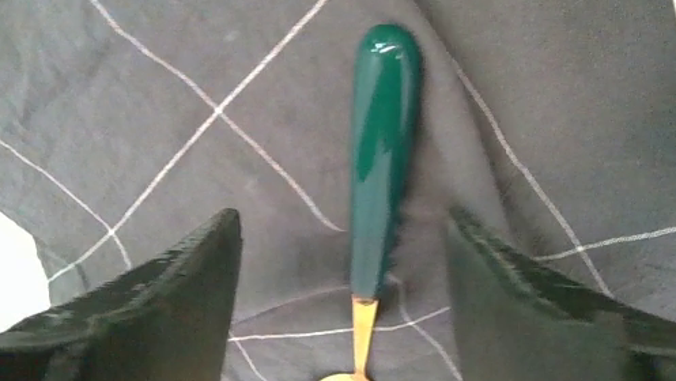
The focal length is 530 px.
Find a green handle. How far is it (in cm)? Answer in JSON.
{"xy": [389, 59], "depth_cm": 12.6}
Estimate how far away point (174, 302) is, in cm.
9.2
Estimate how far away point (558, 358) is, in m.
0.072
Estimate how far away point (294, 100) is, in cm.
15.0
